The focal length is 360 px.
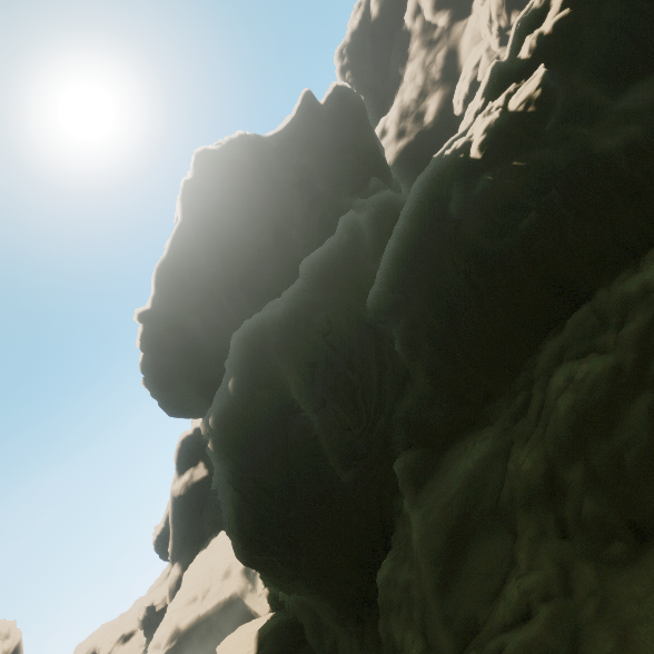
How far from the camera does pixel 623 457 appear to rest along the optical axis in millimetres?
9890

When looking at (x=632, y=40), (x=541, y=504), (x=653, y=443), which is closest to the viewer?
(x=653, y=443)

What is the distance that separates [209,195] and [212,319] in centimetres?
1407

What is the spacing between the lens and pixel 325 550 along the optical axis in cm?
2167

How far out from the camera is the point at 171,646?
228ft

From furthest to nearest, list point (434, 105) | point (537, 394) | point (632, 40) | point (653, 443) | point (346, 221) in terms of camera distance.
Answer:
point (434, 105)
point (346, 221)
point (632, 40)
point (537, 394)
point (653, 443)

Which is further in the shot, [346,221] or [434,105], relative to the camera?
[434,105]

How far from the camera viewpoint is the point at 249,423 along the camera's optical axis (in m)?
21.6

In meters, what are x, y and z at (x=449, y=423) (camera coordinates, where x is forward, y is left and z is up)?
(18.25, -6.30, -4.89)

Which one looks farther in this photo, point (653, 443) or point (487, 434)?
point (487, 434)

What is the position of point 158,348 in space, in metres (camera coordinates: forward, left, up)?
(46.21, 21.49, -2.64)

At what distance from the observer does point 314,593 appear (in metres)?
22.1

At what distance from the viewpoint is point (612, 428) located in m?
10.5

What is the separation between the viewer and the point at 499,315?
55.3ft

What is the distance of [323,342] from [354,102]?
4019cm

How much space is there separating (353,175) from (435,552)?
42330 millimetres

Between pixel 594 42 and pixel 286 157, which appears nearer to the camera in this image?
pixel 594 42

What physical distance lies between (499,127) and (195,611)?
91302 mm

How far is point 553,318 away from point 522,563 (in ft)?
33.1

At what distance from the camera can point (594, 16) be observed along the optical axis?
15052 millimetres

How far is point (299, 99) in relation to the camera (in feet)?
145

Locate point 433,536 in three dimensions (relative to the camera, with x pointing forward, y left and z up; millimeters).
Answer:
(14336, -4229, -8310)

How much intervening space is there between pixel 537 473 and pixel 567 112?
1534 centimetres
